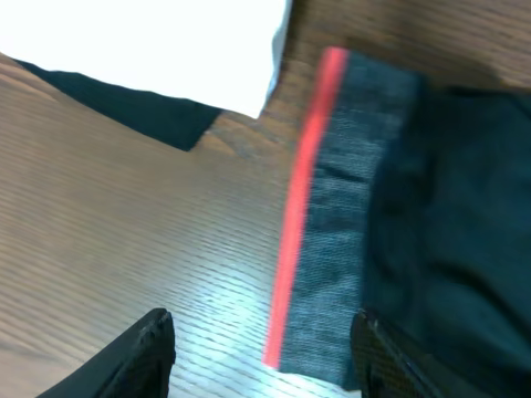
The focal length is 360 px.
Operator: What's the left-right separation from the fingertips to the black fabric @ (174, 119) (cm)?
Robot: 5.9 centimeters to the left or so.
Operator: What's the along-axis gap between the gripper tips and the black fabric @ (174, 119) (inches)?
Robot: The black fabric @ (174, 119) is 6.5 inches ahead.
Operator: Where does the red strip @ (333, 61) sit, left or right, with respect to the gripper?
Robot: The answer is right.
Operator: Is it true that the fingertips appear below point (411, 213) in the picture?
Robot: Yes.
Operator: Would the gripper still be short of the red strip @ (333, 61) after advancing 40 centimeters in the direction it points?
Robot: no
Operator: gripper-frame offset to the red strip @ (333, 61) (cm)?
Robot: It's 4.4 centimeters to the right, 5.1 centimeters up and 16.9 centimeters forward in the gripper's frame.
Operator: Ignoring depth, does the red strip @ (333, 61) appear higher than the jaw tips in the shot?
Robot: Yes.
